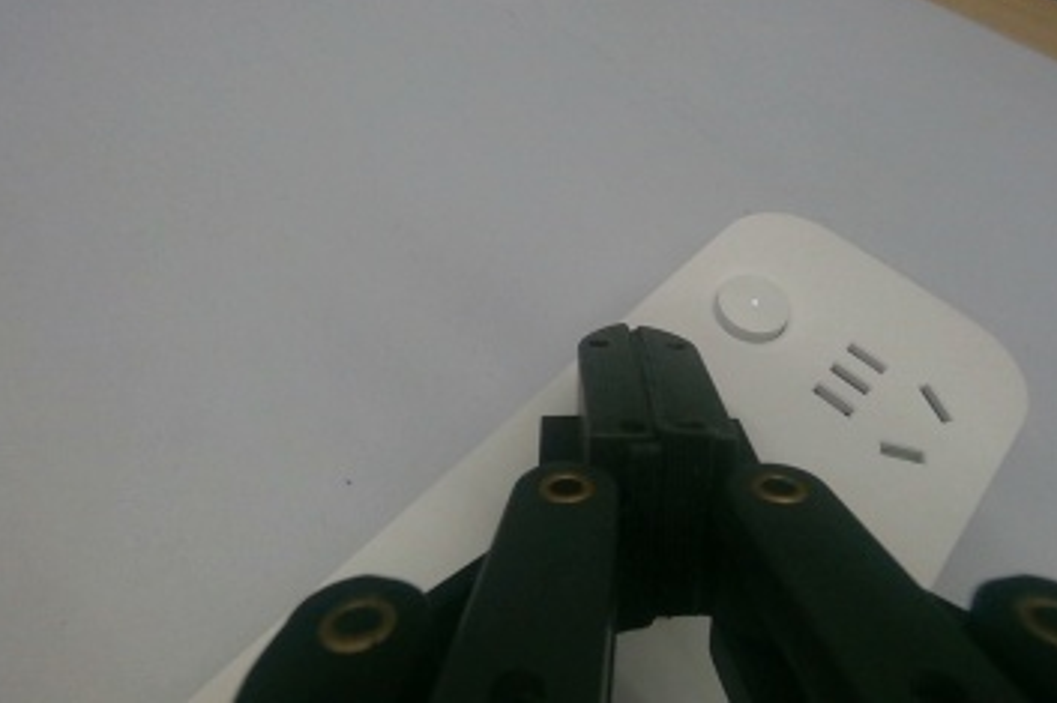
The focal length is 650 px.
A gripper closing on the round button needs an opening of about 1.5 cm.
distance from the round button @ x=753, y=303 to the power strip @ x=875, y=390 is roughly 2.8 cm
